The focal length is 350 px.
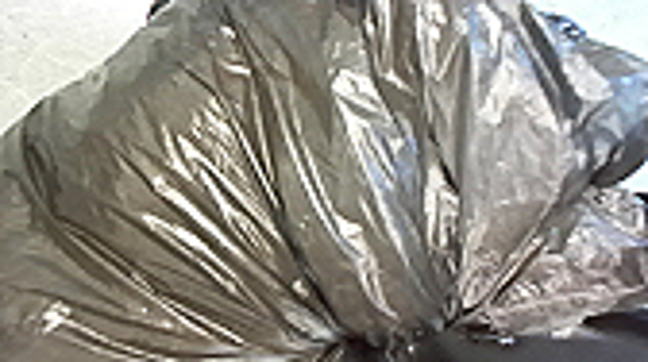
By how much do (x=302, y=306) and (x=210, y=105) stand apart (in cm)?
7.8

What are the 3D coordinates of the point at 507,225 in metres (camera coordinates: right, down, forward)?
(0.064, 0.015, 0.122)

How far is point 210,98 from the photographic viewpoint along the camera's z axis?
0.410 ft

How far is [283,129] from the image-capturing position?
4.79 inches

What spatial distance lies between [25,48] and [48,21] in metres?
0.063

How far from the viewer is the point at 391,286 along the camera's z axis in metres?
0.117

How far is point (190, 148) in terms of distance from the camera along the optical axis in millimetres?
123

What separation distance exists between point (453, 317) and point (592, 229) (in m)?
0.066

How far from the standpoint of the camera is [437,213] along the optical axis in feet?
0.391

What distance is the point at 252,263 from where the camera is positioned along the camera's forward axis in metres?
0.120

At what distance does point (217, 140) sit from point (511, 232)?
0.353ft

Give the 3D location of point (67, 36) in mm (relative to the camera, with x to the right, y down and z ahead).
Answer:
(-470, -266, 640)

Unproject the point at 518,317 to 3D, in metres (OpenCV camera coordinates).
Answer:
(0.069, 0.049, 0.124)

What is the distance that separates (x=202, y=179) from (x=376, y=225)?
0.202 ft

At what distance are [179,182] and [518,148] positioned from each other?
4.69 inches

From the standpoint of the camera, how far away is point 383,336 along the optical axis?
0.122 m

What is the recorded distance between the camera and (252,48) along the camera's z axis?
128 mm

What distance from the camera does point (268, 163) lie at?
0.401 feet
